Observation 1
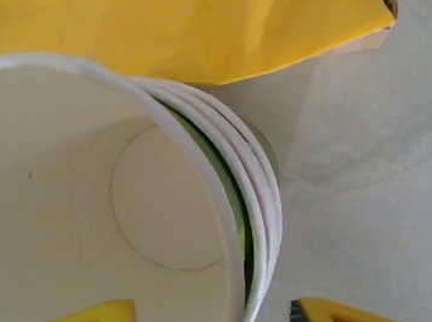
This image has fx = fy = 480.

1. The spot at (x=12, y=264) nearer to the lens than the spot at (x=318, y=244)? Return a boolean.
True
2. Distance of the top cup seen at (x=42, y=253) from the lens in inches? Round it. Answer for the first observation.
7 inches.
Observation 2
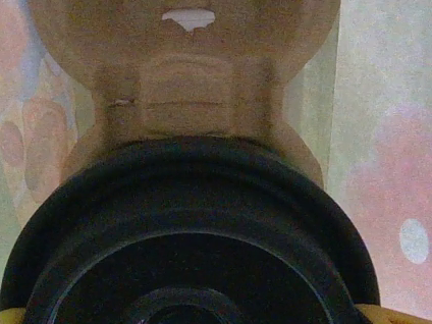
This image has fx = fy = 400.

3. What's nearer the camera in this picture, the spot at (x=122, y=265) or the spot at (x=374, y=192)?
The spot at (x=122, y=265).
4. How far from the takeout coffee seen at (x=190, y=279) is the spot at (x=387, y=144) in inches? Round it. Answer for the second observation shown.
6 inches.
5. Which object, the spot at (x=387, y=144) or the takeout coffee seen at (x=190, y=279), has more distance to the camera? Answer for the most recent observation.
The spot at (x=387, y=144).
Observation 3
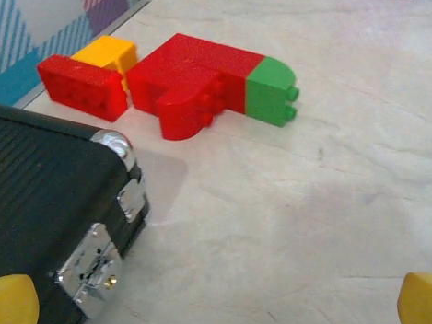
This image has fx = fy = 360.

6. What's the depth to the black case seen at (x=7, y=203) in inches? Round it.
5 inches.
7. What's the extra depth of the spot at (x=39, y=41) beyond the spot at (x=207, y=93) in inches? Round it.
5 inches.
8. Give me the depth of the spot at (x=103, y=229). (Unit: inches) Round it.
6 inches.
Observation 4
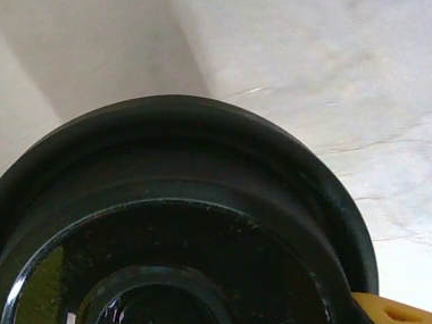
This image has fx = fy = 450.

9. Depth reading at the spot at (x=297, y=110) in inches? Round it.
8 inches.
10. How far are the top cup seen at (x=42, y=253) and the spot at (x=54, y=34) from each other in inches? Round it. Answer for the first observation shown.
4 inches.
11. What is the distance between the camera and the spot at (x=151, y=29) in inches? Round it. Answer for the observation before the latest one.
14 inches.
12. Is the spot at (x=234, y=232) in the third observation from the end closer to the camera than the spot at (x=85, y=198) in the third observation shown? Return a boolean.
True
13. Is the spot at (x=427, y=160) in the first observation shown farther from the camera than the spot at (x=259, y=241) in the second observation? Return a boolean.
True
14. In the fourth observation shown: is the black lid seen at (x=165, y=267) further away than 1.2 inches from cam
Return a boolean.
True
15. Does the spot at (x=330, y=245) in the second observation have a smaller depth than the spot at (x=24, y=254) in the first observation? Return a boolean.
True
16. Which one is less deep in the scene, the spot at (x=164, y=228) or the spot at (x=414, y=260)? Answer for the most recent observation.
The spot at (x=164, y=228).
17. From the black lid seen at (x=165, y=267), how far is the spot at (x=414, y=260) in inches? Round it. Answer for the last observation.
7 inches.
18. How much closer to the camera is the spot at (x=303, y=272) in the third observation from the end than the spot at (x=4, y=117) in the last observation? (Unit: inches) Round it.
4 inches.
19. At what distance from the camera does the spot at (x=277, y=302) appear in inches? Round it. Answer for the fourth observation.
3 inches.
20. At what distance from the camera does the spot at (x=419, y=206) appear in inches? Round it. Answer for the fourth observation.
9 inches.
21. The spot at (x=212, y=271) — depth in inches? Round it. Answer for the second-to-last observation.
7 inches.
